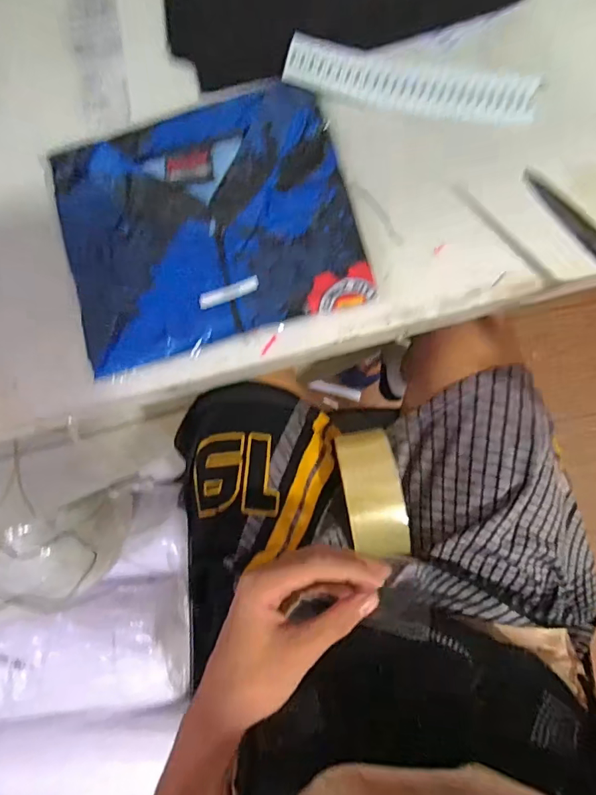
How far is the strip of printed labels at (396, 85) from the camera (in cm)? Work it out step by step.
Edge pixels: (285, 62), (535, 107)
Actual span ~ 20.9 cm
Span in pixels = sqrt((535 - 285)**2 + (107 - 62)**2) = 254 px
Focal length ~ 450 px
Distance = focal length * actual span / span in pixels = 450 * 20.9 / 254 = 37.0 cm
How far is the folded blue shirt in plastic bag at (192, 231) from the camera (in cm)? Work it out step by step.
Edge pixels: (68, 264), (344, 184)
Actual span ~ 22.9 cm
Span in pixels = sqrt((344 - 68)**2 + (264 - 184)**2) = 287 px
Distance = focal length * actual span / span in pixels = 450 * 22.9 / 287 = 35.9 cm
